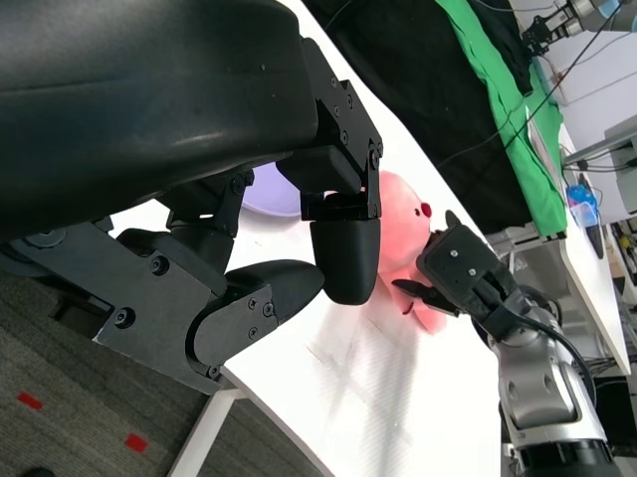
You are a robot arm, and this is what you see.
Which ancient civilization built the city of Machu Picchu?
The Inca civilization built Machu Picchu.
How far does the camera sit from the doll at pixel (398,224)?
43.0 centimeters
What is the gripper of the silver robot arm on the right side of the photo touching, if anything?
It is touching a soft-looking pink toy on the white table.
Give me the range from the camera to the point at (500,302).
33.5 centimeters
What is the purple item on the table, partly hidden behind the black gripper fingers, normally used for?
Holding food or small items
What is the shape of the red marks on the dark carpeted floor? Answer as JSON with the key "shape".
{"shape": "rectangle"}
